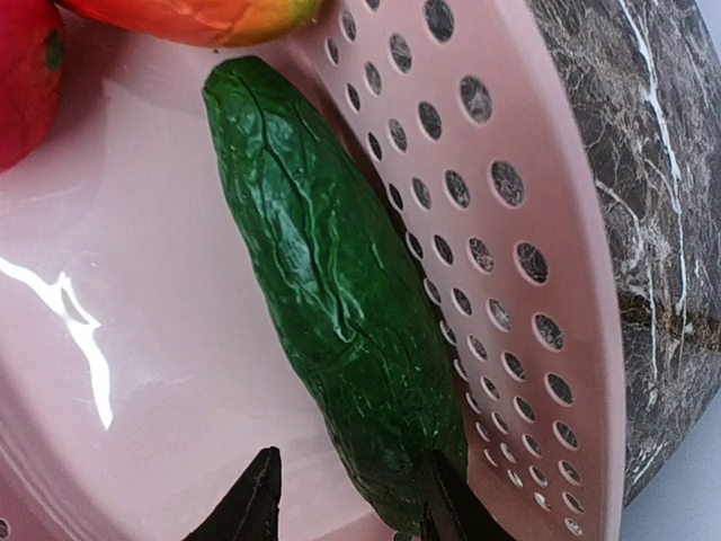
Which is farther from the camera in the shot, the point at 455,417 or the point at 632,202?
the point at 632,202

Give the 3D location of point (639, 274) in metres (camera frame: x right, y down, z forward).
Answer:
(0.156, 0.002, 0.169)

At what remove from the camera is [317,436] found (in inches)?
5.20

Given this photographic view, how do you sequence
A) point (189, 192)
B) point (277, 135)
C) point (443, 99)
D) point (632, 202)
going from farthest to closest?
point (632, 202), point (189, 192), point (277, 135), point (443, 99)

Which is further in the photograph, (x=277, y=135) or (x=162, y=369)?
(x=162, y=369)

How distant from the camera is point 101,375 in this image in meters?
0.11

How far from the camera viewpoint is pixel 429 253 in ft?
0.33

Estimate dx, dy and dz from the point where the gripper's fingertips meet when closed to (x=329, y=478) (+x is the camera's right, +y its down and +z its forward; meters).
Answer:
(-0.008, 0.029, 0.043)

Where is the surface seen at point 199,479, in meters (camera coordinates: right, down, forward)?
(-0.057, 0.079, 0.124)

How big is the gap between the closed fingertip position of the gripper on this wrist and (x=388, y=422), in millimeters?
16

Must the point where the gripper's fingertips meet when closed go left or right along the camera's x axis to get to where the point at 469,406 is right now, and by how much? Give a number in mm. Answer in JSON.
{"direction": "right", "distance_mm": 42}

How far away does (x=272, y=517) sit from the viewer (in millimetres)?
80

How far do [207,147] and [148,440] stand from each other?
0.10 metres

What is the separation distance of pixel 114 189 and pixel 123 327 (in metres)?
0.04

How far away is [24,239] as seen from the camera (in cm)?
9.7

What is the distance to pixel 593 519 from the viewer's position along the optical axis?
0.07 metres

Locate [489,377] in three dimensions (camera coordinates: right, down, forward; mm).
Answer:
(39, 30, 101)

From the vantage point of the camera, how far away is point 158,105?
10.3 centimetres

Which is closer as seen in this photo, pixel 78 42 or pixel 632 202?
pixel 78 42

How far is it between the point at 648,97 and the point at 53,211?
11.02 inches

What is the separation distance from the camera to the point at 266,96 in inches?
3.35

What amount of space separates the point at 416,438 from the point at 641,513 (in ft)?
1.09

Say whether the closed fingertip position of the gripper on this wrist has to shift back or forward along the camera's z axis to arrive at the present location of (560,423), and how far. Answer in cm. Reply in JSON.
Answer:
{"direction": "back", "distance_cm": 1.8}

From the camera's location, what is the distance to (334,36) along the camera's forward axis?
8.5cm

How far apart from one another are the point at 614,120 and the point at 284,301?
7.01 inches

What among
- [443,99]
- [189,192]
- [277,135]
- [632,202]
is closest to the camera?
[443,99]

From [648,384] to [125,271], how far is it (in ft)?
0.93
